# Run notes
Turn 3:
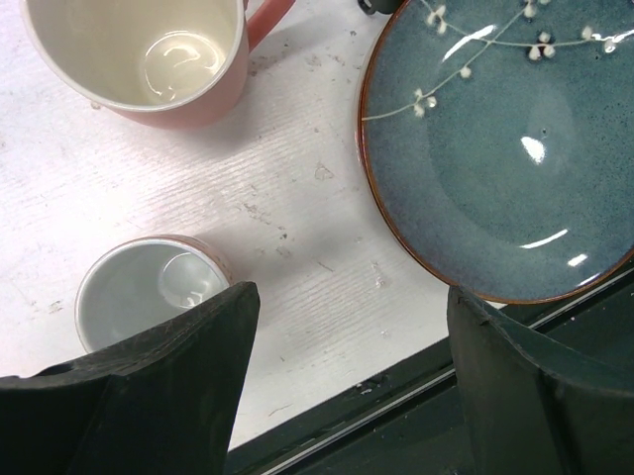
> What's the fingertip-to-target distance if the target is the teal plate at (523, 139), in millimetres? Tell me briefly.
Looks like 186 mm.
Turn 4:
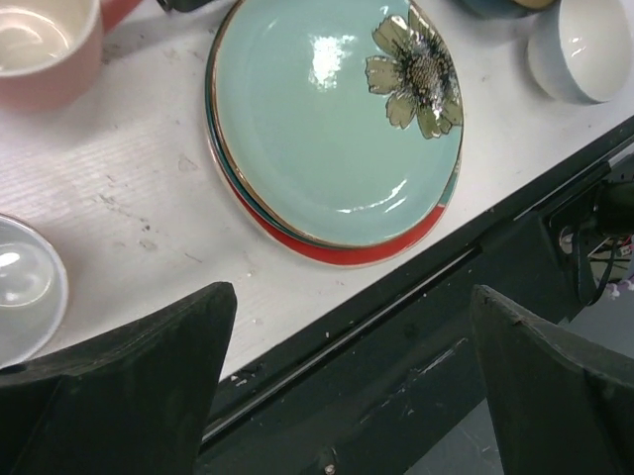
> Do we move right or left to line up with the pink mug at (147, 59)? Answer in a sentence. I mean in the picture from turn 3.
It's left for the pink mug at (147, 59).
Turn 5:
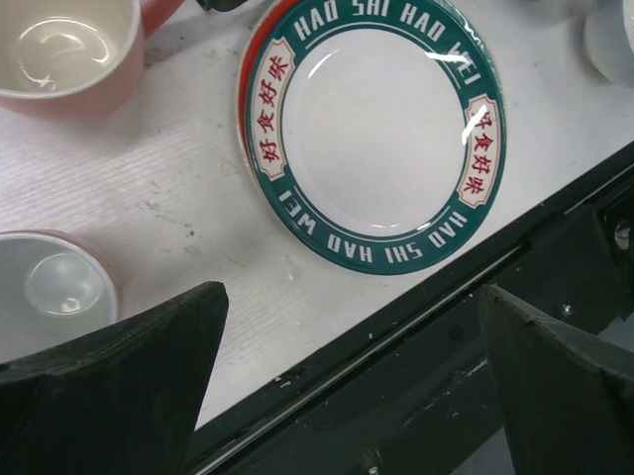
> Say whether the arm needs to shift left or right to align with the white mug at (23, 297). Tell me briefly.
Should be left.
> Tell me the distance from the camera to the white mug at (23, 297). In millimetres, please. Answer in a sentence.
Its depth is about 243 mm.
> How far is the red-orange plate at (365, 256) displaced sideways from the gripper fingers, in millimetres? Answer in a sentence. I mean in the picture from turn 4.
I'd say 4 mm right.
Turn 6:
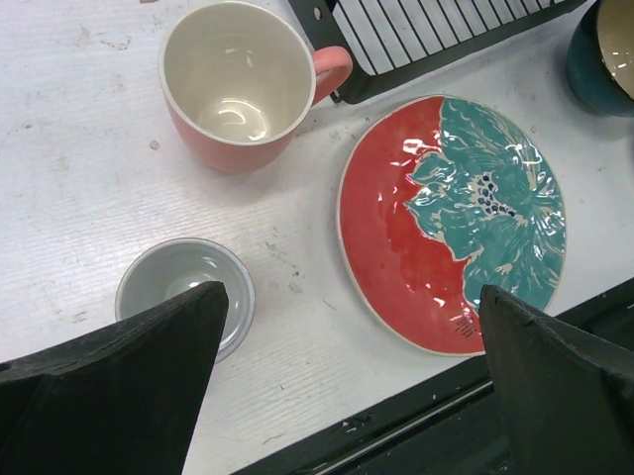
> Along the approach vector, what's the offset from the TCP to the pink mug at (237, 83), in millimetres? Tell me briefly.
192 mm along the approach axis.
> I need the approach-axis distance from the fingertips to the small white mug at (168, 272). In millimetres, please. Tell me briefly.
53 mm more.
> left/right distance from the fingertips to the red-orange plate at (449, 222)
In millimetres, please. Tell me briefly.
Probably 74 mm right.
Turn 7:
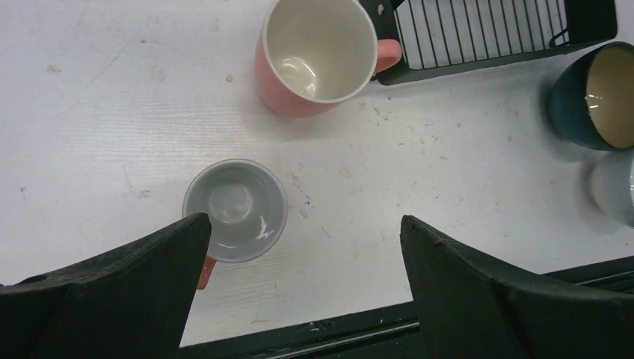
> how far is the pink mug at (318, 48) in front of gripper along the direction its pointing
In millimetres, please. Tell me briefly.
Around 188 mm forward.
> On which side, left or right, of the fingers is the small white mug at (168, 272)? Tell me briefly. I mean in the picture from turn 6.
Left.
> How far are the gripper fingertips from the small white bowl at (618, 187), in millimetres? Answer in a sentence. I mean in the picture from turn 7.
It's 435 mm.
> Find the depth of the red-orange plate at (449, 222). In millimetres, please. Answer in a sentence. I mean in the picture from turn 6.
I'd say 367 mm.
